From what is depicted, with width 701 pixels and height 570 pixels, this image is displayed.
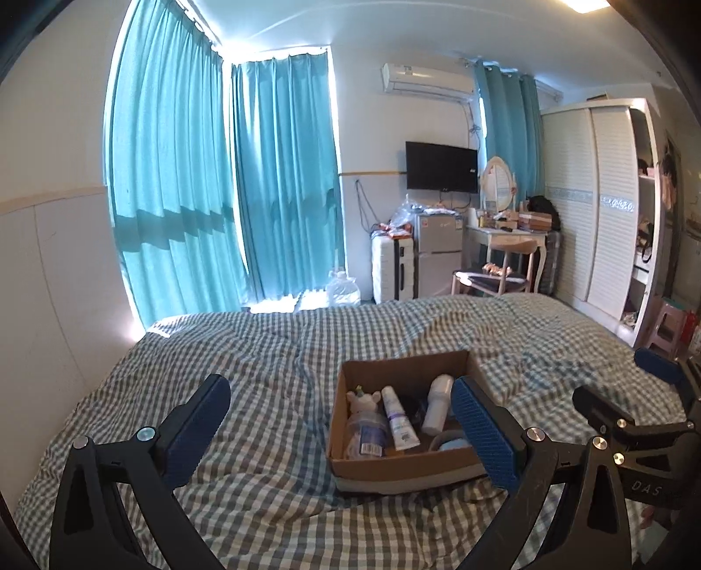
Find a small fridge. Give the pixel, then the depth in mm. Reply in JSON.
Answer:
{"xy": [438, 254], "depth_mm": 2050}

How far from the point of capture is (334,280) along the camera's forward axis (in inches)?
75.49

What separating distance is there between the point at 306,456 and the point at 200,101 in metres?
1.98

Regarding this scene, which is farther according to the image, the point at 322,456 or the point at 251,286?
the point at 251,286

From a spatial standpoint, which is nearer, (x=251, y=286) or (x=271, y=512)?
(x=271, y=512)

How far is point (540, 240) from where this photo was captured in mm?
1967

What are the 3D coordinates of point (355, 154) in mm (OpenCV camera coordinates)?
(129, -1263, 2098)

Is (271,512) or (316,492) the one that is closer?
(271,512)

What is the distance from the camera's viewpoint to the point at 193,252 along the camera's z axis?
4.521 feet

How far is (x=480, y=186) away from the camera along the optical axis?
7.007 feet

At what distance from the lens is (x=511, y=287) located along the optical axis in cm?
153.0

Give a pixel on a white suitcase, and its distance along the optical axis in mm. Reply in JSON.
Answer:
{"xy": [391, 270], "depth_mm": 2045}

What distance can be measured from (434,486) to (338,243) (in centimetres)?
231.8

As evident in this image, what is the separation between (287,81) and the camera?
1.82 metres

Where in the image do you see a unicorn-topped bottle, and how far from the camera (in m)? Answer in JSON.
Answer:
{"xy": [366, 421], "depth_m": 0.361}

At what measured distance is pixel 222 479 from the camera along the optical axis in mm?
256

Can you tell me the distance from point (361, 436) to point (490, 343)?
16.16 inches

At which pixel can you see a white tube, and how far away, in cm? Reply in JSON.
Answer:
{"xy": [396, 418], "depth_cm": 35.5}

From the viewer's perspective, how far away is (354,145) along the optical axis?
81.38 inches

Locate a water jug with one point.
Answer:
(344,287)

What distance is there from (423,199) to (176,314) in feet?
6.92

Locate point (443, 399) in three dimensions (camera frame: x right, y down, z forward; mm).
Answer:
(161, 154, 380)

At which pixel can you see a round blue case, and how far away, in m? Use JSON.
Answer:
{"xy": [453, 443], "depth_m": 0.335}
